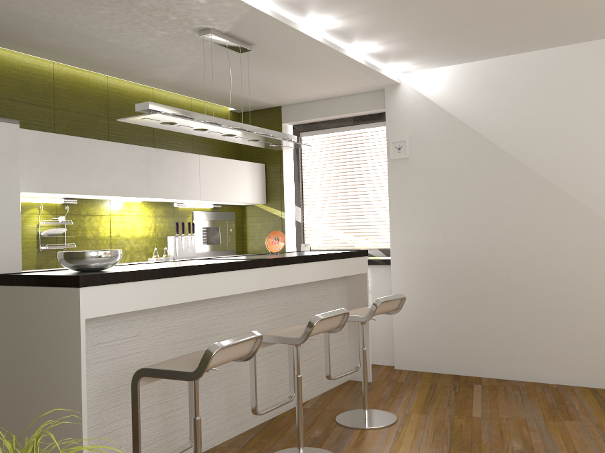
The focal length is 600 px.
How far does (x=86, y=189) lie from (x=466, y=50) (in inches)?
126

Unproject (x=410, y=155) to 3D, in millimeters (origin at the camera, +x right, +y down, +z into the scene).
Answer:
(996, -657, 5493)

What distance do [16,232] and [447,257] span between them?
346cm

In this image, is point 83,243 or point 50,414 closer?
point 50,414

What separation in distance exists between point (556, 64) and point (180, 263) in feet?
11.2

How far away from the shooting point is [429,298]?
5.40 metres

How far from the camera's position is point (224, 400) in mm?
3791

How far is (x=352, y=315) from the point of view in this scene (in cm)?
394

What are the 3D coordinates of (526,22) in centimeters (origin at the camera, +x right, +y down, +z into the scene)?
(160, -146, 422)

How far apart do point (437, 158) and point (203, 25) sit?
2.48 meters

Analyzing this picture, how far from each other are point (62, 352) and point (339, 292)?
2787mm

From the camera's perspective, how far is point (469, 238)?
5208 millimetres

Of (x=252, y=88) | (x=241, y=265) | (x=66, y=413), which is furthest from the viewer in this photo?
(x=252, y=88)

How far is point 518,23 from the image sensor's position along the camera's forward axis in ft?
13.9

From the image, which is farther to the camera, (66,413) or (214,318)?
(214,318)

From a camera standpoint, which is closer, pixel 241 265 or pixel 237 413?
pixel 241 265

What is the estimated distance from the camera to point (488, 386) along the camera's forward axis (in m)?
4.87

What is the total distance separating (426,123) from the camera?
17.7ft

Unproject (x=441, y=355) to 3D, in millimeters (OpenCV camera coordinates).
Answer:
(1243, 1161, 5349)

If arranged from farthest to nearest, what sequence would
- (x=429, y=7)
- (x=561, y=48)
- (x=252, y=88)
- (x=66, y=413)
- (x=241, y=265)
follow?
(x=252, y=88) > (x=561, y=48) > (x=429, y=7) > (x=241, y=265) > (x=66, y=413)

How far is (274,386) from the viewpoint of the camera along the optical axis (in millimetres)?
4265

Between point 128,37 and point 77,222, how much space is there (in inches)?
62.0

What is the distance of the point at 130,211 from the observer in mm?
5282
